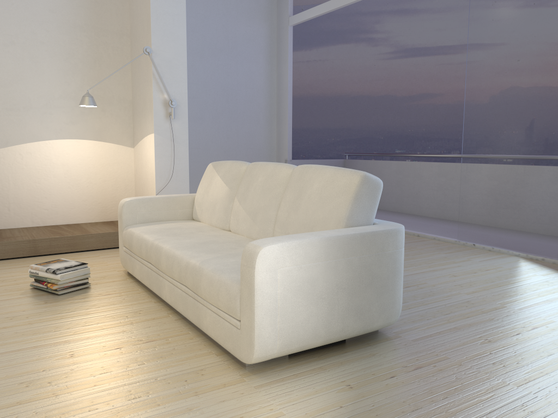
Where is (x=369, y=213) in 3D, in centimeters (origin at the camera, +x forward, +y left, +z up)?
(242, -45, -2)

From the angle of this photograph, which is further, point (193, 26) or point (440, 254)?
point (193, 26)

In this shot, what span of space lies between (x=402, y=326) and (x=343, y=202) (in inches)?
30.6

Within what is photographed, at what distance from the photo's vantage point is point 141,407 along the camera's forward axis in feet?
5.84

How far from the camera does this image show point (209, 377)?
6.59 feet

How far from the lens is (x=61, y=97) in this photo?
4.82m

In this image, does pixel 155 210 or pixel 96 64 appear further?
pixel 96 64

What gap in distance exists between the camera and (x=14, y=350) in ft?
7.44

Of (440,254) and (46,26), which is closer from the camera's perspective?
(440,254)

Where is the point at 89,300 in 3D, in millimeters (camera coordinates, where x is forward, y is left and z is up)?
(3028, 1190, -572)

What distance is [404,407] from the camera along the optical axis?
5.86 ft

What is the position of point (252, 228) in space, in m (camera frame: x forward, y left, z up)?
(3.05, 0.17, -0.12)

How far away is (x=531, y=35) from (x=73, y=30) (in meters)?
4.27

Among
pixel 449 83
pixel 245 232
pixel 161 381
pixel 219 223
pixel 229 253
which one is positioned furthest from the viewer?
pixel 449 83

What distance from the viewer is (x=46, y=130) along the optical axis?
4.79m

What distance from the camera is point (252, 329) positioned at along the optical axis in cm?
198

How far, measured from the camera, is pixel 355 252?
220 cm

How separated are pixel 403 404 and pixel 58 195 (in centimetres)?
421

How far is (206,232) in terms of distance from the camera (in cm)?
332

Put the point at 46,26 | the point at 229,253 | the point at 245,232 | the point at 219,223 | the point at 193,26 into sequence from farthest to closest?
the point at 193,26
the point at 46,26
the point at 219,223
the point at 245,232
the point at 229,253

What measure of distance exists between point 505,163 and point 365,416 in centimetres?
339

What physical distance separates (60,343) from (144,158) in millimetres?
2879

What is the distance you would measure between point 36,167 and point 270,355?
376 centimetres
